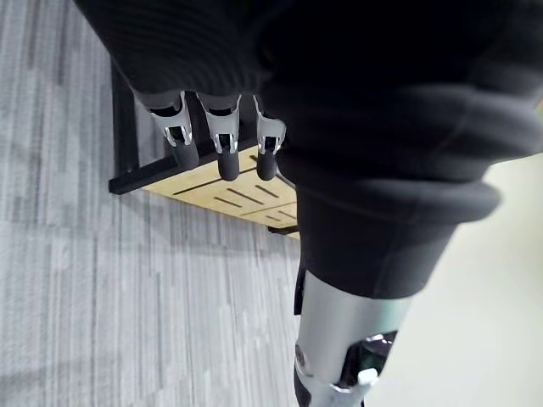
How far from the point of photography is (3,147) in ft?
1.832

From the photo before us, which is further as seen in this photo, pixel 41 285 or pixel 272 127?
pixel 41 285

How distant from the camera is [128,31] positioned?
63 mm

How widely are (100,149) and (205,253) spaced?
520 millimetres

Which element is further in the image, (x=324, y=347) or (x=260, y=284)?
(x=260, y=284)

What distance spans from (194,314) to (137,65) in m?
0.997

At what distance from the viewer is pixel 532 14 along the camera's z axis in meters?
0.039

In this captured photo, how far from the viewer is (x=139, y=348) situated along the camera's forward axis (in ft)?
2.410

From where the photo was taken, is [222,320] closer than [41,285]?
No

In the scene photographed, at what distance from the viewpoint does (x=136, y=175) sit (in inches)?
28.43

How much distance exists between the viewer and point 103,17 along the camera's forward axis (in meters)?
0.061

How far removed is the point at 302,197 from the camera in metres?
0.067

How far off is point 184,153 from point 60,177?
2.297ft

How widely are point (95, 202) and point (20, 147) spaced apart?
196mm

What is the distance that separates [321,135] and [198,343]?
1.044 meters

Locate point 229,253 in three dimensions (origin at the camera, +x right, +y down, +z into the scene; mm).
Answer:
(-227, 200, 1207)

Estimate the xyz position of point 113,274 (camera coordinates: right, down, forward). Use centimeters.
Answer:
(-45.7, 17.5, 71.5)

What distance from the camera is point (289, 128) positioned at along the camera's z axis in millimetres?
63

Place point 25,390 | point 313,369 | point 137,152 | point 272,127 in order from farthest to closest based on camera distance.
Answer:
point 137,152 > point 25,390 > point 272,127 > point 313,369

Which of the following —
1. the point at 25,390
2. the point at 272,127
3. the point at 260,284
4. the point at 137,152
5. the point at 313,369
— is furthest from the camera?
the point at 260,284

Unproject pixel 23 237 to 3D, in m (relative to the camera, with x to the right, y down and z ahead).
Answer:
(-0.553, 0.057, 0.556)

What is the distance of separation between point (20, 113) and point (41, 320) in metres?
0.483

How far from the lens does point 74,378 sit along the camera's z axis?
581mm
